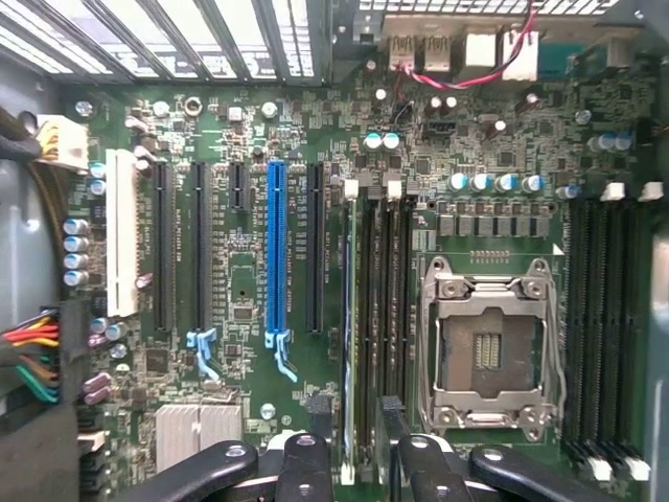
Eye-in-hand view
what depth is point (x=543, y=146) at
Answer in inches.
8.9 in
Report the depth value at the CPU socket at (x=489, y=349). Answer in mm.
229 mm
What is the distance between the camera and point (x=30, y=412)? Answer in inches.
7.4 in
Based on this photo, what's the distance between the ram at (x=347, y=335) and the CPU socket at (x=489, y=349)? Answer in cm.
8.0 cm
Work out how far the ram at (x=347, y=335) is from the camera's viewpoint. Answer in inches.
8.8 in
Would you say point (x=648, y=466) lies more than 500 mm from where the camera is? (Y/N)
N
